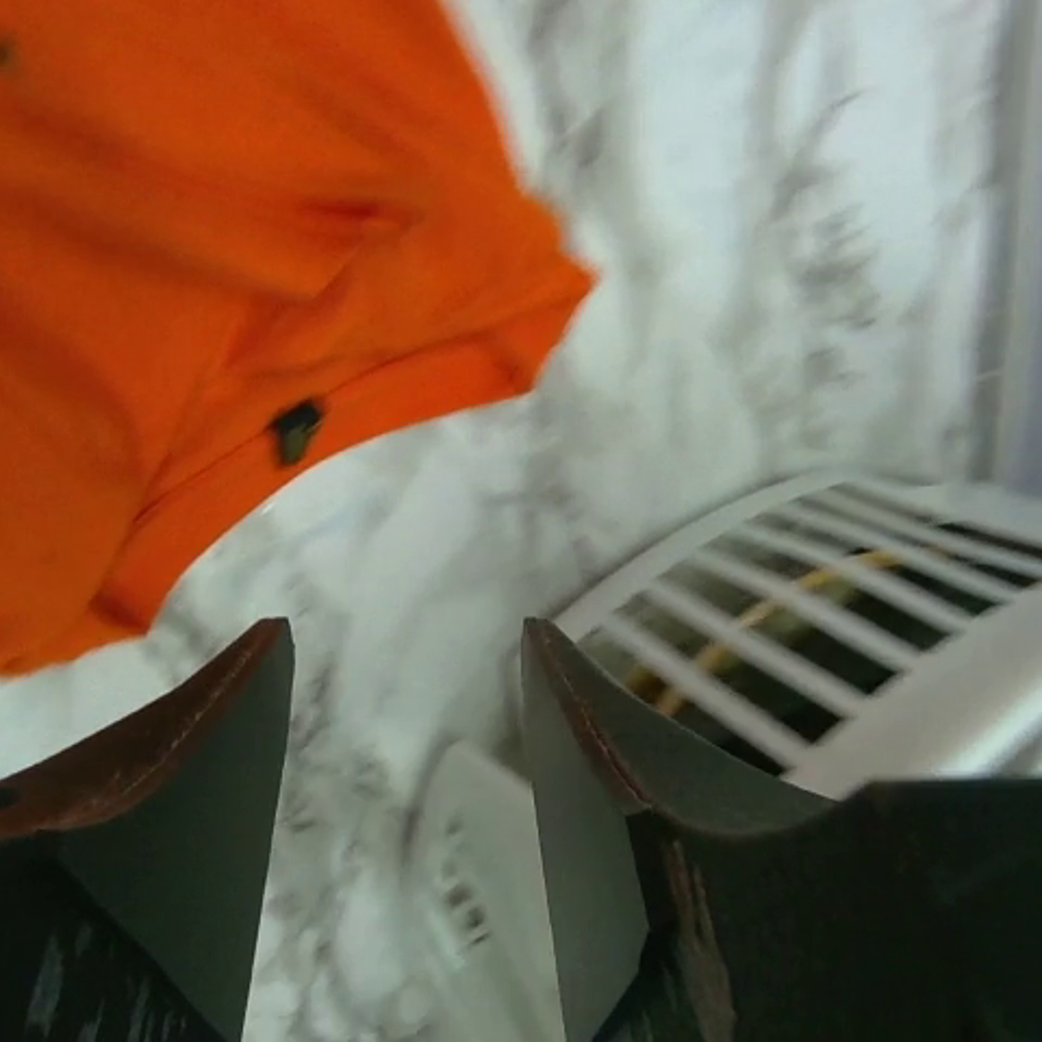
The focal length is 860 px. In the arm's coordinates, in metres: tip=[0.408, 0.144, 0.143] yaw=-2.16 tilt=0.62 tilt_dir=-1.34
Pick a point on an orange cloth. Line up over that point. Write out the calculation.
Orange cloth: pixel (59, 244)
Going straight down, the gripper lands at: (232, 436)
Gap right in the picture ~ -0.038 m
Gap up in the picture ~ 0.057 m
Picture right, in the arm's axes = (cos(yaw), sin(yaw)) = (cos(-2.16), sin(-2.16)) = (-0.556, -0.831)
Picture up, in the arm's axes = (-sin(yaw), cos(yaw)) = (0.831, -0.556)
Move = gap right * picture right + gap up * picture up = -0.038 * (-0.556, -0.831) + 0.057 * (0.831, -0.556) = (0.068, 0.000) m
New position = tip + move = (0.408, 0.144) + (0.068, 0.000) = (0.476, 0.144) m
Length of the move = sqrt(0.068**2 + 0.000**2) = 0.068 m
Lined up before the move (within 0.02 m)? 0.068 >= 0.02, so no
